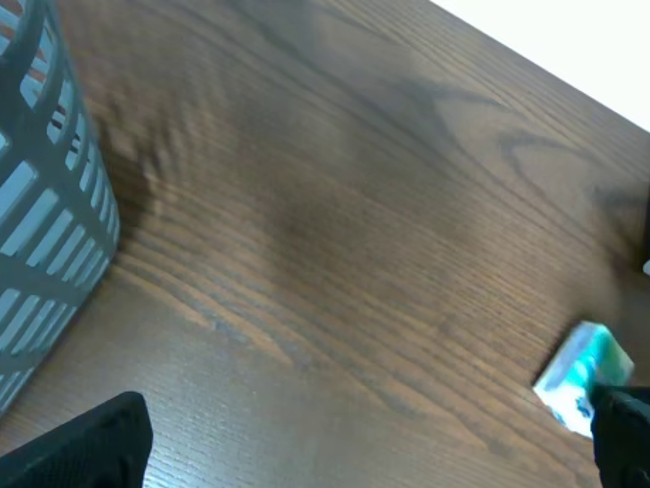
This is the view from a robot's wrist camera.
Q1. Is the thin mint-green packet near (589, 362) still farther away than 43 centimeters along the line the tool tip is pointing?
A1. nope

Q2. If I wanted my jaws lined up with the grey slatted basket near (13, 200), how far would I slide sideways? Reply in plain English.
A2. The left/right gap between the gripper fingers and the grey slatted basket near (13, 200) measures 14.2 centimeters to the left.

Q3. How much lateral travel brings the tool tip in line with the thin mint-green packet near (589, 362)? Reply in plain English.
A3. Seen from the wrist camera, the thin mint-green packet near (589, 362) is offset from the fingertips by 17.2 centimeters to the right.

Q4. How far ahead along the tool axis is the grey slatted basket near (13, 200) from the TCP? Reply in plain English.
A4. Along the gripper's pointing direction, the grey slatted basket near (13, 200) lies ahead of the fingertips by 10.4 centimeters.

